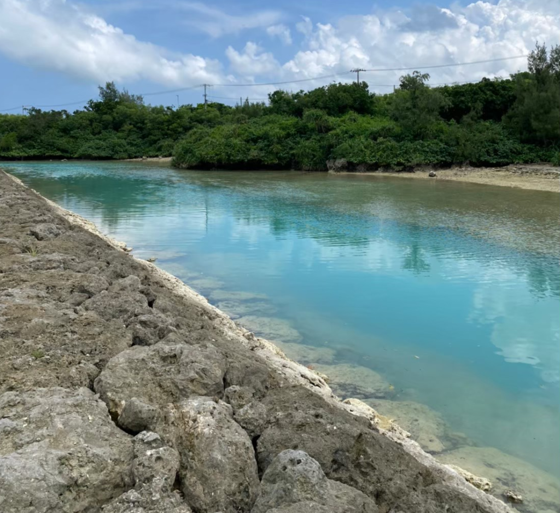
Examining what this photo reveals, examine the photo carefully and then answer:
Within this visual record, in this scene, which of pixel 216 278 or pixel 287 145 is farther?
pixel 287 145

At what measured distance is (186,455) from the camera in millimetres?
2629

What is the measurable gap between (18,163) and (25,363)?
5397 cm

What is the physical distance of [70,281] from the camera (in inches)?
209

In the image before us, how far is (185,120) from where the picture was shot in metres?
58.1

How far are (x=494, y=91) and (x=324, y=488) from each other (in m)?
39.2

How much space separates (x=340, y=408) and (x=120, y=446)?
5.62ft

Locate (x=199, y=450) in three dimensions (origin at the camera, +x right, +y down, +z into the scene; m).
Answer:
(-0.39, 0.94, 2.63)

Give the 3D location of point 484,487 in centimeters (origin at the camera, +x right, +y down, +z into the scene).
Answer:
(143, 161, 379)

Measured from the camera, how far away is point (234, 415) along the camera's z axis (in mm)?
3057

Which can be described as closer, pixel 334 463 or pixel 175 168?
pixel 334 463

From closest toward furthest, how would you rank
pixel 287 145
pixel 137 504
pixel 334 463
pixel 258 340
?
pixel 137 504 < pixel 334 463 < pixel 258 340 < pixel 287 145

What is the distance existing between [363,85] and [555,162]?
69.5 feet

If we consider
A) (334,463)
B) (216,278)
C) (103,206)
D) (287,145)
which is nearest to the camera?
(334,463)

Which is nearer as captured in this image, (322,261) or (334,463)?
(334,463)

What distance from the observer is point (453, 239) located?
43.0 ft

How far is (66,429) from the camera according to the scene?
8.79 feet

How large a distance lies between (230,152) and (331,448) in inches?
1487

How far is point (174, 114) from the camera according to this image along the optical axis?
59312 mm

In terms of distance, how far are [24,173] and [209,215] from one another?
79.6 feet

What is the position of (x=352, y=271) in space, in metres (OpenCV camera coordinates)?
(1.37, 0.29, 10.27)

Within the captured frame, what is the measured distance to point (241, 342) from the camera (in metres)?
5.33

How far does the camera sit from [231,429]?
281 cm
